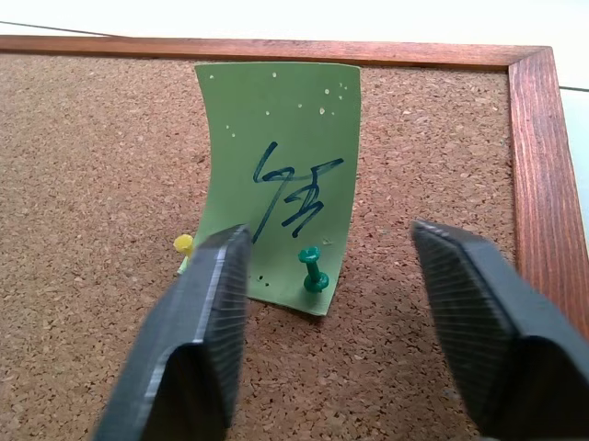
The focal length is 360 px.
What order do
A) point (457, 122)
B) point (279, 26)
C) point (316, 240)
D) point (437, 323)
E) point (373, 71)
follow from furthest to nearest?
point (279, 26) > point (373, 71) > point (457, 122) > point (316, 240) > point (437, 323)

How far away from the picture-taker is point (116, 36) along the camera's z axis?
23.4 centimetres

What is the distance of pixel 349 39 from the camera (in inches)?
7.85

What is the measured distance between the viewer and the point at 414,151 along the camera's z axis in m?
0.139

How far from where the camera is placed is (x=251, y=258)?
0.384ft

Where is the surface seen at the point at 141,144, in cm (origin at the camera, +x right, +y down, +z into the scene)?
(-6.7, -3.4, 16.3)

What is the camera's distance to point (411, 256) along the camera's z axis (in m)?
0.112

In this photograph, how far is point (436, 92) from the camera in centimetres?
15.8

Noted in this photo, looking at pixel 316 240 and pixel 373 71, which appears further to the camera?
pixel 373 71

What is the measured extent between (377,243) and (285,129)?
0.153 ft

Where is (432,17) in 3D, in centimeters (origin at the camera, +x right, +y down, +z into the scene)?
(8.0, -11.5, 20.4)

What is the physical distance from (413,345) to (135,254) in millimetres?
95

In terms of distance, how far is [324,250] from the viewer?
11.3cm

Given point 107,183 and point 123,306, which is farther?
point 107,183

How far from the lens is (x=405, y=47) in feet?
0.591

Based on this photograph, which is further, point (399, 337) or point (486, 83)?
point (486, 83)

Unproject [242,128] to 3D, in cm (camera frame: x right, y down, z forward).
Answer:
(-1.5, -2.9, 11.6)

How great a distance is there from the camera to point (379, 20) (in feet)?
0.684

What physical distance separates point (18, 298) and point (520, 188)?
0.568 feet

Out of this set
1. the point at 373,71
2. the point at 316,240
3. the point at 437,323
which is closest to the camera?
the point at 437,323

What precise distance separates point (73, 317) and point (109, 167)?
69 mm

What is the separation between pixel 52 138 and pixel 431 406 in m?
0.195

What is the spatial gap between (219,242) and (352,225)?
0.167 feet
